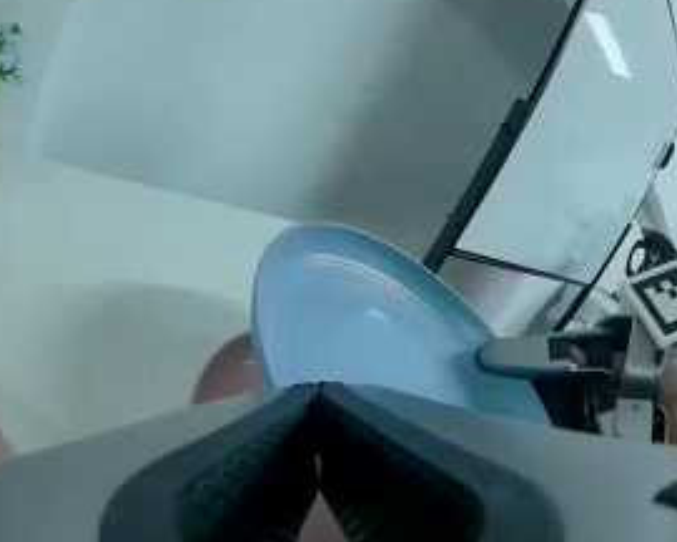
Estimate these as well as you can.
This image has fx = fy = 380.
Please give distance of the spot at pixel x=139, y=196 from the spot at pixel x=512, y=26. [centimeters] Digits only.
103.9
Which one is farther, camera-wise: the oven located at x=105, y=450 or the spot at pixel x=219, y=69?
oven not found
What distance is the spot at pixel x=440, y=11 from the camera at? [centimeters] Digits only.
74.2
